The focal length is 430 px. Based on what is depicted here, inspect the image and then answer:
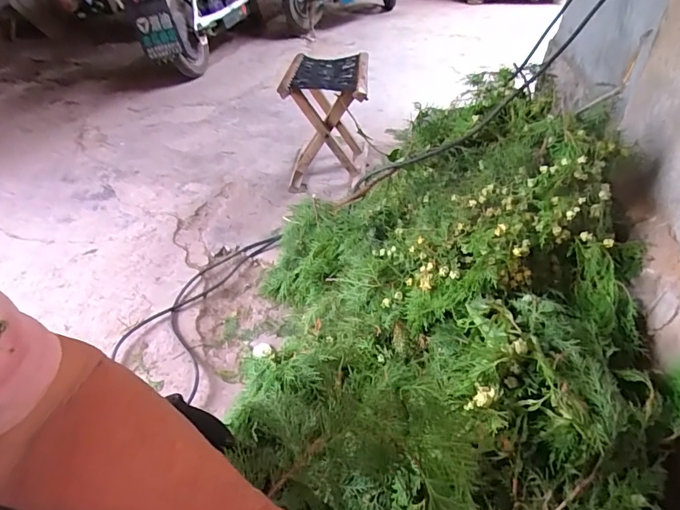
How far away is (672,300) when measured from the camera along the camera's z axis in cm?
66.9

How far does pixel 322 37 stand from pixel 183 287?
181.4 cm

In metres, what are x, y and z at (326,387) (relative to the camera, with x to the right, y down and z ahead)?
(-0.019, 0.187, 0.607)

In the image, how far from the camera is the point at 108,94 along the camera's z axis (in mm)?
1757

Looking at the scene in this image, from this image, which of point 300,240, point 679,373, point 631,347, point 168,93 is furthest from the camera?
point 168,93

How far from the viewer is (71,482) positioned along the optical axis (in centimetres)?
23.4

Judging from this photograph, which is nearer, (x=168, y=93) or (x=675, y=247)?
(x=675, y=247)

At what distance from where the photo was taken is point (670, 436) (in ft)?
1.75

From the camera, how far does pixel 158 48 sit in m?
1.81

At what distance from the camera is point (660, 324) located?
27.45 inches

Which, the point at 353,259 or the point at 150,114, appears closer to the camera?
the point at 353,259

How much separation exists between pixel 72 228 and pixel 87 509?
1165 millimetres

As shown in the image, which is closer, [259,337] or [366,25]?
[259,337]

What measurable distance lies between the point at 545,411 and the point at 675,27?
81.7 cm

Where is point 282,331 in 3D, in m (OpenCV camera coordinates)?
(-0.126, 0.168, 0.937)

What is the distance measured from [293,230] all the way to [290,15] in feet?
5.81

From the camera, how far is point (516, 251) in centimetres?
67.8

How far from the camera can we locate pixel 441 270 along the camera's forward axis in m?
0.71

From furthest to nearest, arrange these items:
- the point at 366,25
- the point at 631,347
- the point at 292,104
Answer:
the point at 366,25 → the point at 292,104 → the point at 631,347

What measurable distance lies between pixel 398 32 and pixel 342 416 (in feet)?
7.80

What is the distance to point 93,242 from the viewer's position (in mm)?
1158

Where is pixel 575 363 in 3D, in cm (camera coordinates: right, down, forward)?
(30.2, 13.9, 54.9)

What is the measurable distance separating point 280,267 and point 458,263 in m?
0.49
